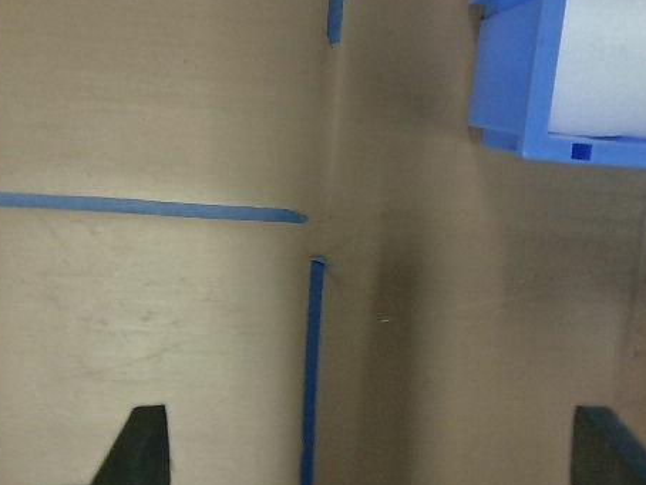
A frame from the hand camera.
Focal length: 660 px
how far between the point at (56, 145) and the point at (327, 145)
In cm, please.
18.7 cm
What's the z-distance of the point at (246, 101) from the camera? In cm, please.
44.6 cm
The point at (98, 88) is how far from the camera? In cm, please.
43.7 cm
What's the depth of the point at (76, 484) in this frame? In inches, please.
19.6 in
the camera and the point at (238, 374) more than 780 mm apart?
no
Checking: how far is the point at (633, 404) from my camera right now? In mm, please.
512 mm
